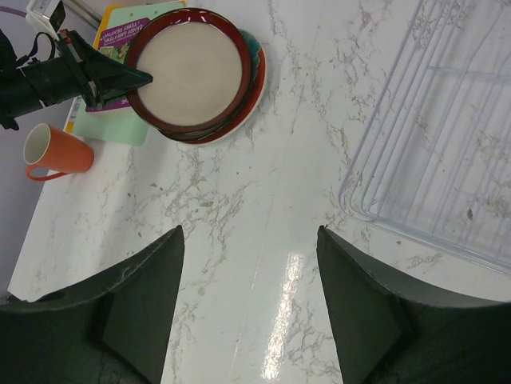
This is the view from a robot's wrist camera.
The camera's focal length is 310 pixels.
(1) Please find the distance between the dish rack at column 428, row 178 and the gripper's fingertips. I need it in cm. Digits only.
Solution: 30.9
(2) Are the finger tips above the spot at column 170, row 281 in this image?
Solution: yes
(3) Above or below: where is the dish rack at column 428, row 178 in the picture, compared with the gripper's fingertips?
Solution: above
